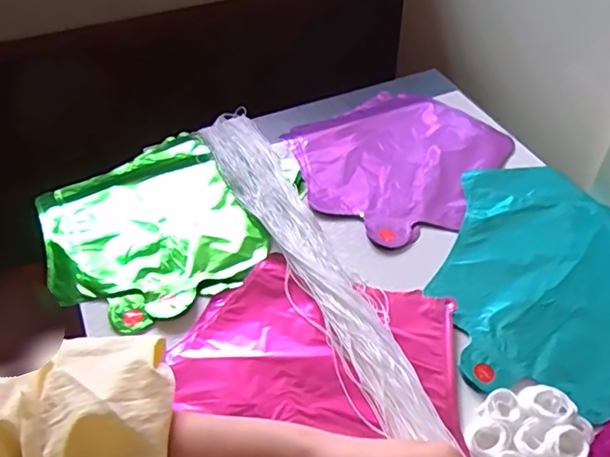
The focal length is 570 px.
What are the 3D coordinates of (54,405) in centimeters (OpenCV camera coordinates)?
(-14.8, 10.5, 33.4)

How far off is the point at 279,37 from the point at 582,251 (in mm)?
715

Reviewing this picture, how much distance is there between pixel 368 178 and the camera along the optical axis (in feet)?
1.946

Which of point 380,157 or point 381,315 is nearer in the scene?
point 381,315

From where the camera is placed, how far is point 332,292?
1.537 ft

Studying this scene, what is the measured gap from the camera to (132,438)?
0.318 meters

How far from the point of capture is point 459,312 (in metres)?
0.472

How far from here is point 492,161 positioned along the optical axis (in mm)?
612

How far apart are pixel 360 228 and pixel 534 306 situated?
0.168 metres

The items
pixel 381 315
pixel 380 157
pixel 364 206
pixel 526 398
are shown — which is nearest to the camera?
pixel 526 398

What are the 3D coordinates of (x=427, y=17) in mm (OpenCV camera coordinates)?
(221, -380, 1022)

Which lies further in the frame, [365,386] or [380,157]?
[380,157]

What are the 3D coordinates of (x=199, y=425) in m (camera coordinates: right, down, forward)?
(-0.063, 0.117, 0.336)

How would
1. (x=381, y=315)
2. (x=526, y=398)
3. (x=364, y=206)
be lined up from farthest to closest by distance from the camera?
(x=364, y=206), (x=381, y=315), (x=526, y=398)

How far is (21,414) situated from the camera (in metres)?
0.331

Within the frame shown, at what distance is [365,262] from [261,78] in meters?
0.682

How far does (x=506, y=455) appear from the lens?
0.382 meters

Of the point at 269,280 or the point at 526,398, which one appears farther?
the point at 269,280

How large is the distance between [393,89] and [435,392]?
17.19 inches

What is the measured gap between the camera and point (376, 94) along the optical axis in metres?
0.736

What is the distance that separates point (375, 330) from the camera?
44.3cm

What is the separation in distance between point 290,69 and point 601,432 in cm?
86.8

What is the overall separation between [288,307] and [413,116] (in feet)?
1.039
